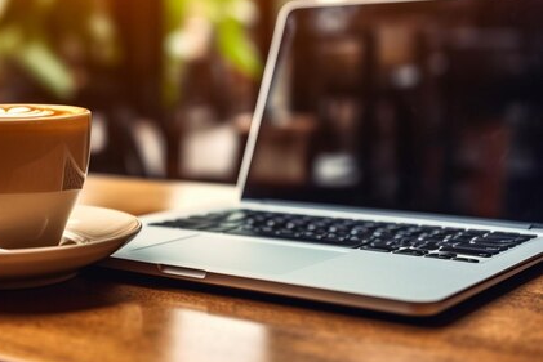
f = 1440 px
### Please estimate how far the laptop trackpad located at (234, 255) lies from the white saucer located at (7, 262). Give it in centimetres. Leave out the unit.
13.9

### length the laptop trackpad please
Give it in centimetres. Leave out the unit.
12.0

